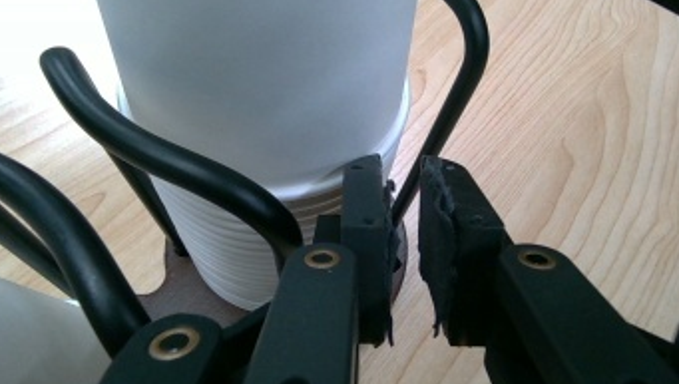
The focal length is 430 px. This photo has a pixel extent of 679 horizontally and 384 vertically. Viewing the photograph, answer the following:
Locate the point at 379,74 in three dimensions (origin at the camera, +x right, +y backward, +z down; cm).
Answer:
(0.7, -7.8, -2.1)

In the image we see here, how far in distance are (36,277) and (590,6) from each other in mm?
404

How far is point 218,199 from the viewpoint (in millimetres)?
68

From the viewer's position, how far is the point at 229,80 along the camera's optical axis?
0.224 feet

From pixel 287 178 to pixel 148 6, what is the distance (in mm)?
37

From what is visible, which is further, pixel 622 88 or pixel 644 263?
pixel 622 88

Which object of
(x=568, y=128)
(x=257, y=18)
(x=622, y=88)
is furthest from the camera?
(x=622, y=88)

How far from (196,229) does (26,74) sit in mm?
203

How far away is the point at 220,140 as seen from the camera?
77 millimetres

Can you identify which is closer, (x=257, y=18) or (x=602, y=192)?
(x=257, y=18)

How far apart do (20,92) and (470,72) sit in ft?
0.786

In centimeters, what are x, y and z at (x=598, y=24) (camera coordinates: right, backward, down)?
(20.0, -32.1, -12.9)

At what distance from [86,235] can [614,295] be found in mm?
230

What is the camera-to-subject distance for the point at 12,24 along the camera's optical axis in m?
0.261

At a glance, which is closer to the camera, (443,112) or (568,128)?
(443,112)

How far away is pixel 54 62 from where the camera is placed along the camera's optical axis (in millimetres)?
71

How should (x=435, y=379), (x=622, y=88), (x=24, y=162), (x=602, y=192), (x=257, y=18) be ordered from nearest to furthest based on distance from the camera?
(x=257, y=18)
(x=435, y=379)
(x=24, y=162)
(x=602, y=192)
(x=622, y=88)

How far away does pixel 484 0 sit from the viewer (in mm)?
322

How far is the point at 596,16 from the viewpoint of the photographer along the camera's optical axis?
0.326m

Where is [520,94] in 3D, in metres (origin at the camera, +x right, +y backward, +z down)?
(0.117, -0.273, -0.063)

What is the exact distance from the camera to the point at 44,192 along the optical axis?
0.205 ft

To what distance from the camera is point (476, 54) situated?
109 millimetres

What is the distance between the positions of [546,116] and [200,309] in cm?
22.8
